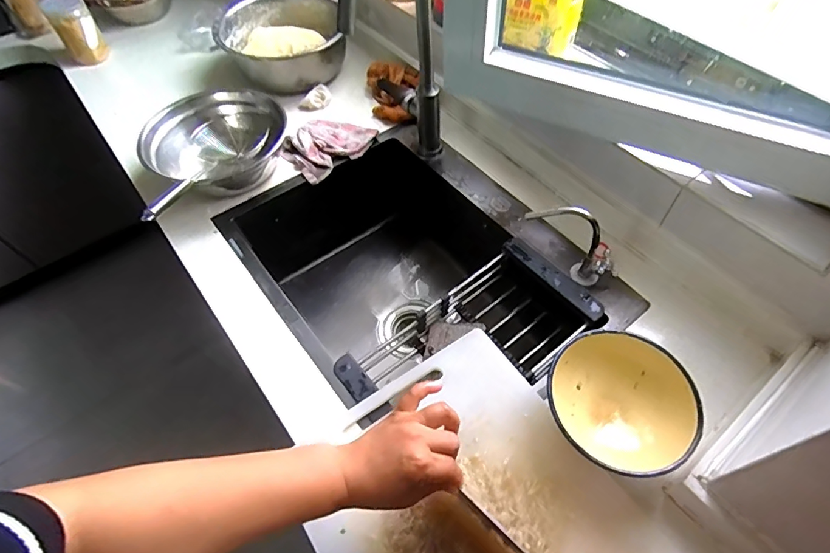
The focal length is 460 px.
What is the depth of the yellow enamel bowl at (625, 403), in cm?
55.7
